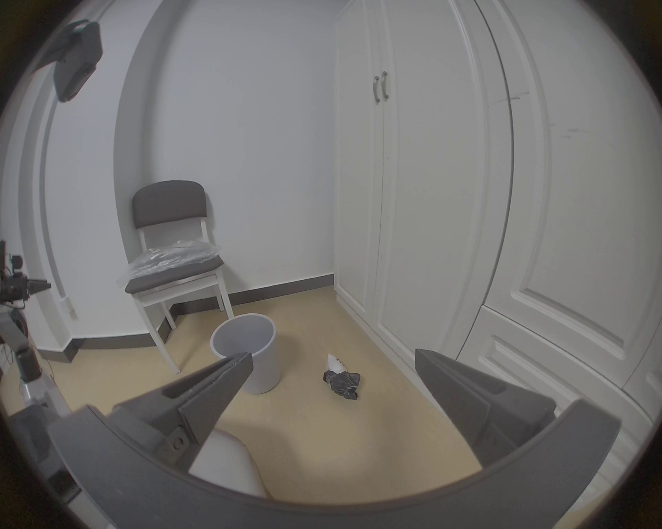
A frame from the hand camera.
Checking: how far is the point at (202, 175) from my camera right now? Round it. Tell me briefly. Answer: From the lens, the point at (202, 175) is about 77 centimetres away.
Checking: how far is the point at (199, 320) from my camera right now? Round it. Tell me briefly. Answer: From the lens, the point at (199, 320) is about 92 centimetres away.
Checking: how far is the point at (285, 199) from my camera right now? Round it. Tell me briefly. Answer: From the lens, the point at (285, 199) is about 102 centimetres away.
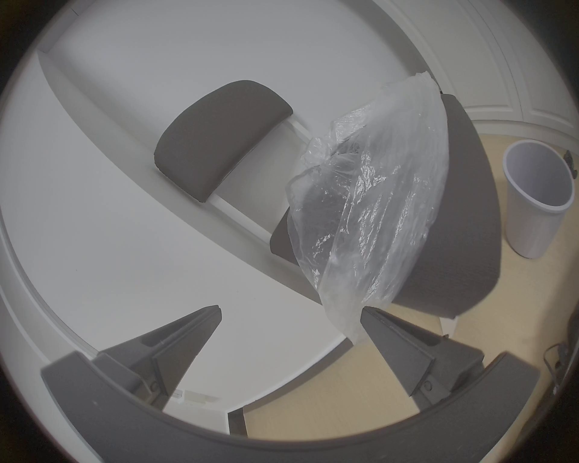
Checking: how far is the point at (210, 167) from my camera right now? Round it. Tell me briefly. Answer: From the lens, the point at (210, 167) is about 30 centimetres away.
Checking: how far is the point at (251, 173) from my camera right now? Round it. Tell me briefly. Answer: From the lens, the point at (251, 173) is about 46 centimetres away.
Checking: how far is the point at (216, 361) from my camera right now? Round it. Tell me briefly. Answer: From the lens, the point at (216, 361) is about 30 centimetres away.
